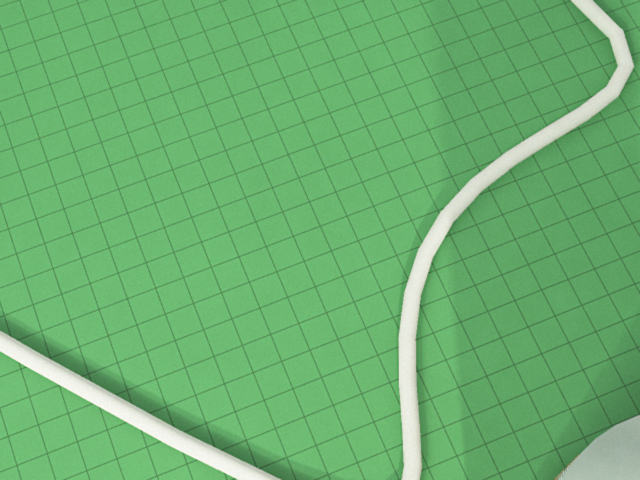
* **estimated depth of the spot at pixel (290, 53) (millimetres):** 385
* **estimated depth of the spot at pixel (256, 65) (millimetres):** 383
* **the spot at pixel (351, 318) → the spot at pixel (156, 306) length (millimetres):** 62
